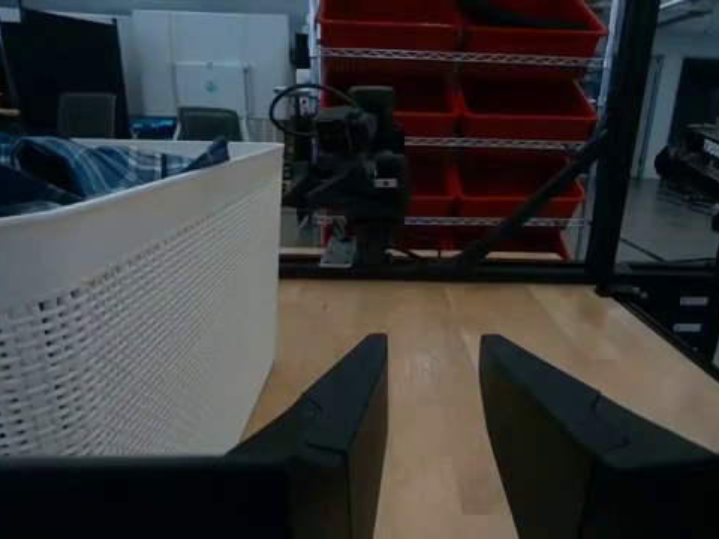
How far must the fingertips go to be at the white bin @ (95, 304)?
0.123 m from the fingertips.
